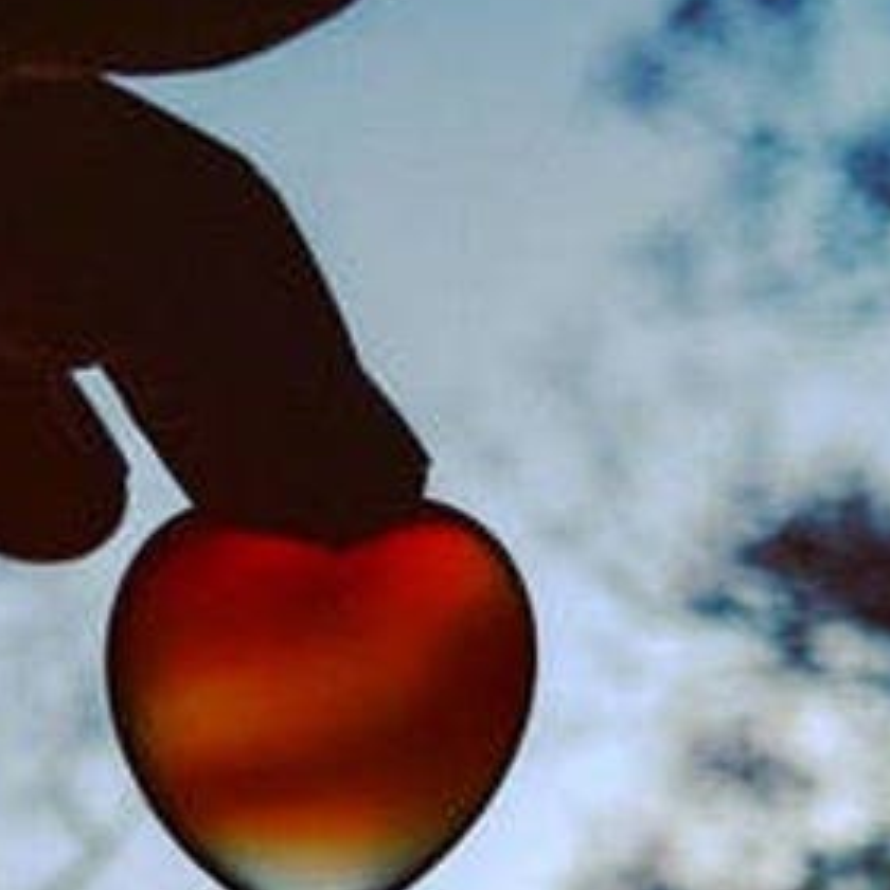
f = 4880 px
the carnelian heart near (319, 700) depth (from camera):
291 mm
